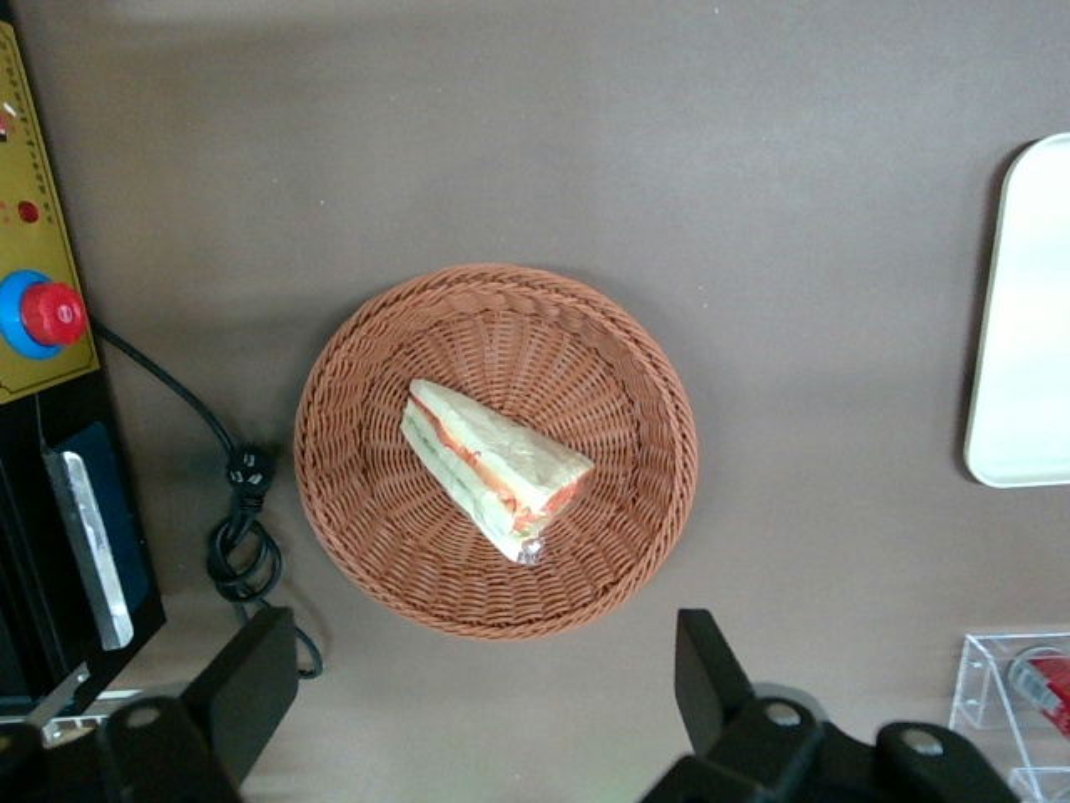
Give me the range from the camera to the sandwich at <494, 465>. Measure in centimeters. 42.9cm.
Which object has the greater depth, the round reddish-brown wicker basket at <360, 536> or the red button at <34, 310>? The round reddish-brown wicker basket.
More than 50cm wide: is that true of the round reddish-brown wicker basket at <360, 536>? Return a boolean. False
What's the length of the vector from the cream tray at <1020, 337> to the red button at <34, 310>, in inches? 27.5in.
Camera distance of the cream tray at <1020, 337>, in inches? 19.5in.
